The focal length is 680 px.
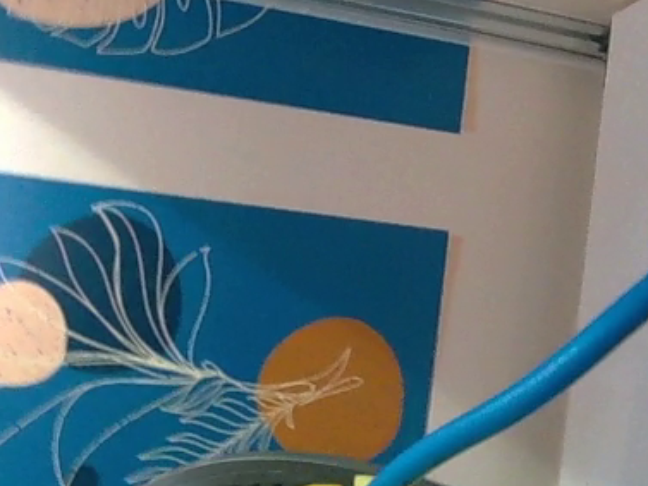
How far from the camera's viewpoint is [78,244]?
68.0 centimetres

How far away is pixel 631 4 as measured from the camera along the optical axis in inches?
26.75

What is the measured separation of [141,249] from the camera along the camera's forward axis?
2.262 feet

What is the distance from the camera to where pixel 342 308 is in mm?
722

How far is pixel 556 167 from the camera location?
768mm

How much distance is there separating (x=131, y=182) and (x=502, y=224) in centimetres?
40.2

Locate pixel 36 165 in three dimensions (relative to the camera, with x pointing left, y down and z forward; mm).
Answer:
(283, -76, 675)

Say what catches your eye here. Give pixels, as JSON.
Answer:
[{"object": "blue cable", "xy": [600, 334]}]

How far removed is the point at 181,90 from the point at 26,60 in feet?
0.49

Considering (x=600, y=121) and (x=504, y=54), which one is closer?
(x=600, y=121)

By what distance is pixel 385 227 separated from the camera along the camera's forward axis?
2.402 ft

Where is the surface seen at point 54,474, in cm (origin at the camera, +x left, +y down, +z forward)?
(26.9, 23.2, 66.7)

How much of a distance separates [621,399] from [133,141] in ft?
1.75

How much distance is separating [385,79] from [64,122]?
33.4 centimetres

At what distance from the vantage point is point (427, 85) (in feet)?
2.44

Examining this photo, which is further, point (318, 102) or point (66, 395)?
point (318, 102)

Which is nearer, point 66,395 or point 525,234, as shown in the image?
point 66,395

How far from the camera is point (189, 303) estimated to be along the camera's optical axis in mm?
695
